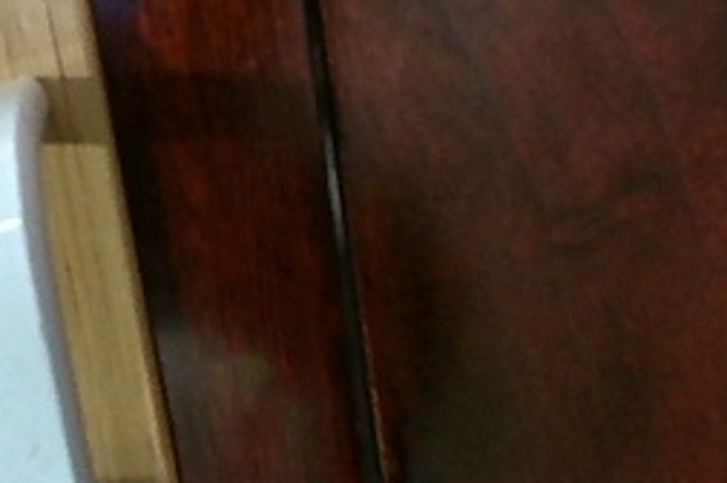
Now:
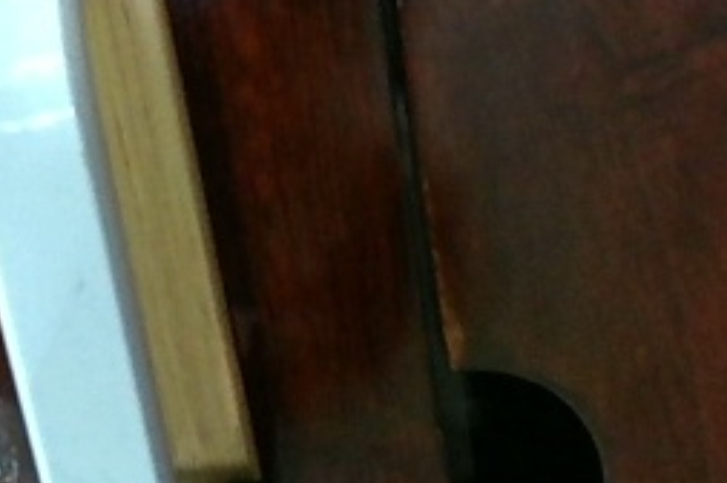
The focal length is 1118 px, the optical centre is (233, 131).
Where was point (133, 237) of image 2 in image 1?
[81, 378]
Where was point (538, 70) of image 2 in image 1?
[473, 219]
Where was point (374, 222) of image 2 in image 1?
[316, 361]
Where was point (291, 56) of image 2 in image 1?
[238, 204]
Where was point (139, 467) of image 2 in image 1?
out of view
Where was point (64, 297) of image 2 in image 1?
[17, 460]
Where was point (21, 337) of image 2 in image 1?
out of view
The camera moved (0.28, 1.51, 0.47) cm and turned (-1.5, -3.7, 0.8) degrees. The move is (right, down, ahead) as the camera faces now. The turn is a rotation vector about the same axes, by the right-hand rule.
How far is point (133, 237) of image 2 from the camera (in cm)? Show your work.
Same point in image 1: (81, 378)
Lens distortion: small
With the camera's turn undone = (81, 378) rotated by (1.5, 3.7, -0.8) degrees = (158, 348)
Shift in y = 348 - 237 = 111 px
Pixels from centre = 348 - 131 = 217 px
Depth = (focal length * move down - pixels from centre * move ahead) / shift = (1118 * 1.51 - 217 * 0.47) / 111 = (1688.18 - 101.99) / 111 = 1586.19 / 111 = 14.3 cm
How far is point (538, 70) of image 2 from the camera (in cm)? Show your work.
Same point in image 1: (473, 219)
Lens distortion: small
With the camera's turn undone = (473, 219) rotated by (1.5, 3.7, -0.8) degrees = (550, 187)
Shift in y = 187 - 70 = 117 px
Pixels from centre = 187 - 131 = 56 px
Depth = (focal length * move down - pixels from centre * move ahead) / shift = (1118 * 1.51 - 56 * 0.47) / 117 = (1688.18 - 26.32) / 117 = 1661.86 / 117 = 14.2 cm
